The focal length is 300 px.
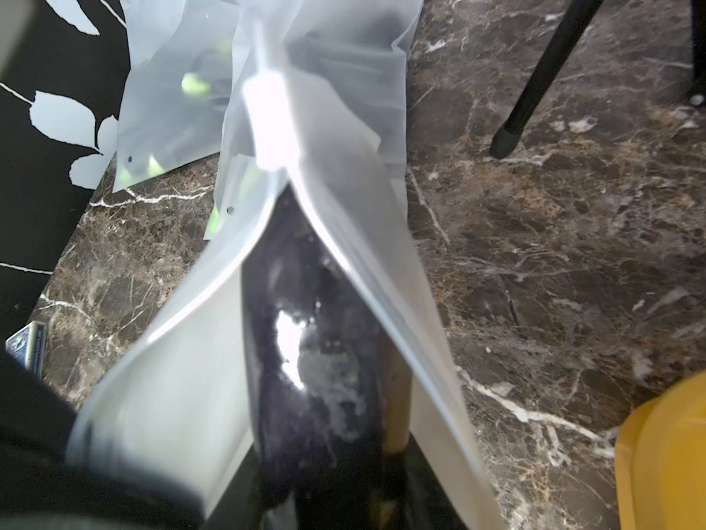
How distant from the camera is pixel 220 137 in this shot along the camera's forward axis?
36.0cm

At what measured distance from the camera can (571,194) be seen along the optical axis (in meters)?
0.232

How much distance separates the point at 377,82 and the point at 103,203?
0.471 metres

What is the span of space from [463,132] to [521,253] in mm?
115

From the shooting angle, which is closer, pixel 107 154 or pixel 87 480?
pixel 87 480

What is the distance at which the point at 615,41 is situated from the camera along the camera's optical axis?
10.10 inches

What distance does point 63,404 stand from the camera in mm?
65

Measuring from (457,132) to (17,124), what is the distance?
0.632m

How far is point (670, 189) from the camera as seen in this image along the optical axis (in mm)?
214

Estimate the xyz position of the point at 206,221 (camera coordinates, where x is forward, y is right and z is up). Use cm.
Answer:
(35.6, -18.4, 5.1)

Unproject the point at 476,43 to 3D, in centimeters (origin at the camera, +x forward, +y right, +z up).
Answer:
(30.1, 11.7, 19.7)

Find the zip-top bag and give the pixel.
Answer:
(322, 151)

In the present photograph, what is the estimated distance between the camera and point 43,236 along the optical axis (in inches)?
18.43

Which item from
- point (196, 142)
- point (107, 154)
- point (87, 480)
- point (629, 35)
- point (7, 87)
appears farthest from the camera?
point (107, 154)

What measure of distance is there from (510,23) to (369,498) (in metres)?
0.373

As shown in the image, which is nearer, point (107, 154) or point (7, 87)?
point (7, 87)

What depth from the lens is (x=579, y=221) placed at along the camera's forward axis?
0.225m

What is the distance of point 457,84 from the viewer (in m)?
0.294
